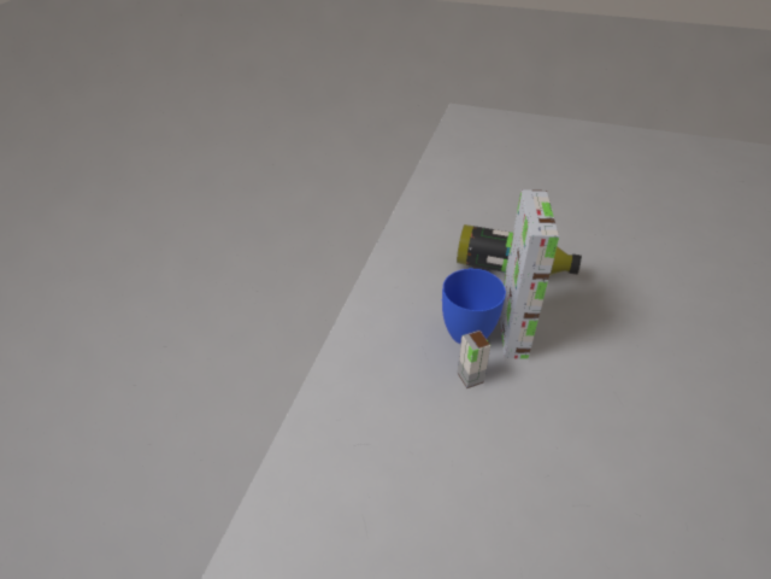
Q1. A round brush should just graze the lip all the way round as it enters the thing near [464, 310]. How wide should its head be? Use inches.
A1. about 3 in

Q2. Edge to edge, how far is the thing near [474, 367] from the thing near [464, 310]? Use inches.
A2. about 1 in

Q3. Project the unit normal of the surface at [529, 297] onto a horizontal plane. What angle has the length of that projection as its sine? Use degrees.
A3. about 90°

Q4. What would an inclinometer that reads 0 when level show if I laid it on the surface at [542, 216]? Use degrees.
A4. about 0°

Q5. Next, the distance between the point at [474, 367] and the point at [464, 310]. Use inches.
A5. about 3 in

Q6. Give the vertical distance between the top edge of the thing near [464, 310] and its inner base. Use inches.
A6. about 3 in

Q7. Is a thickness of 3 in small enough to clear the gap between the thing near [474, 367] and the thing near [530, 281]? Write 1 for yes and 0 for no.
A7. 0

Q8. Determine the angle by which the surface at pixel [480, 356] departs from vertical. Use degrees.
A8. about 0°

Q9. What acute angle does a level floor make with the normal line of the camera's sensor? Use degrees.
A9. about 43°

